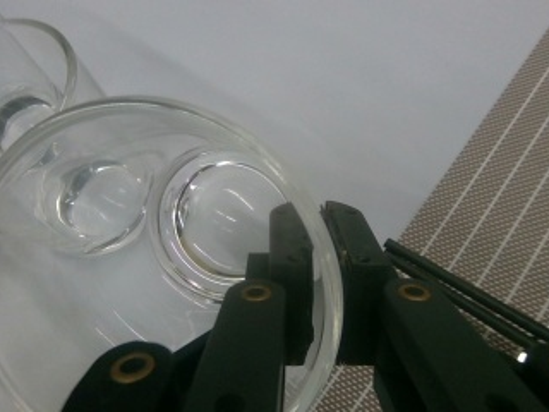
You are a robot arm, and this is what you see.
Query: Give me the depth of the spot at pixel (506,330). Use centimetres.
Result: 11.9 centimetres
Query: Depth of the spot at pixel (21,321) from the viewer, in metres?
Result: 0.183 metres
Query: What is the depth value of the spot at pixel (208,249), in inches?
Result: 7.1 inches
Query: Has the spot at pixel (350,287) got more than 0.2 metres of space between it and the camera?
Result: nope
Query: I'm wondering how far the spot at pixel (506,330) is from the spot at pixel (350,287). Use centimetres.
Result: 7.5 centimetres
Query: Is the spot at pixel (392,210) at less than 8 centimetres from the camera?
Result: nope
